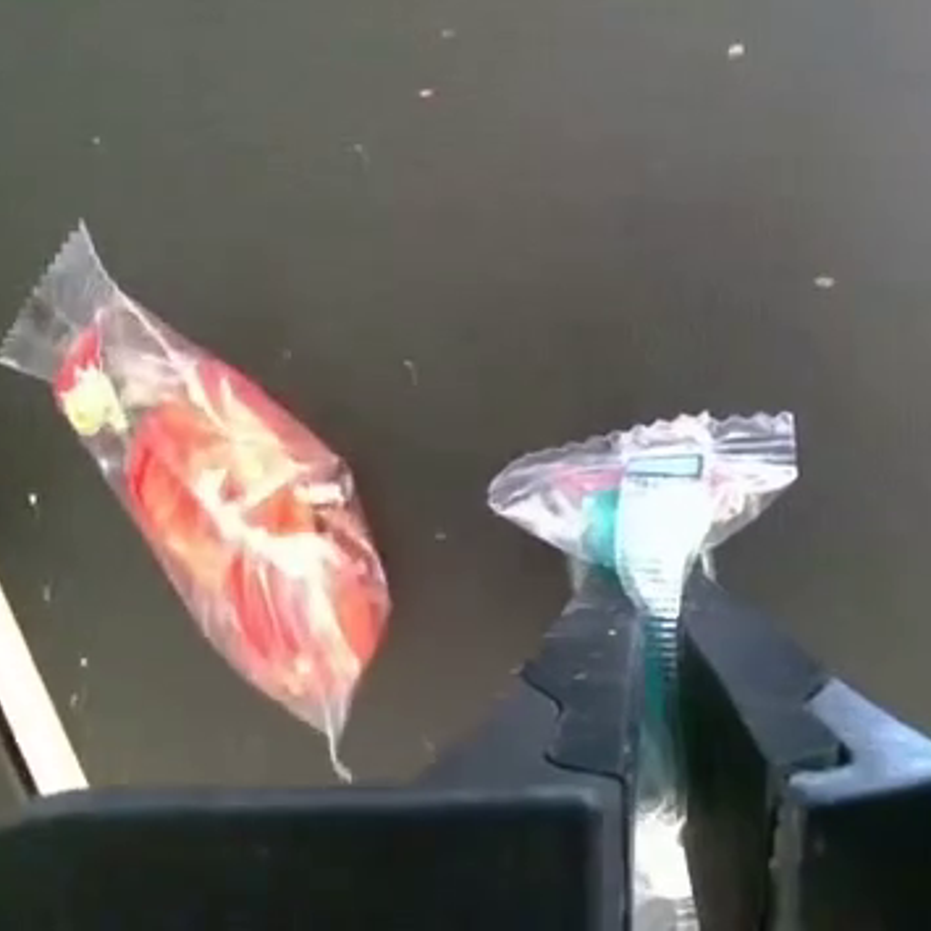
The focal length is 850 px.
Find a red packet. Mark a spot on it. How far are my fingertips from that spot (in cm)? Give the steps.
Where the fingertips would meet: at (661, 607), depth ≈ 10.9 cm
Red packet: at (226, 475), depth ≈ 11.1 cm
Forward = object depth − fingertip depth = 11.1 − 10.9 = 0.2 cm
Right of the fingertips ≈ -5.6 cm
Down from the fingertips ≈ -1.7 cm
Distance = √(forward² + right² + down²) = √(0.2² + (-5.6)² + (-1.7)²) = 5.9 cm
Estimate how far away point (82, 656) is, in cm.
13.3
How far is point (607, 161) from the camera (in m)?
0.109
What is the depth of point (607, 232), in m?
0.111
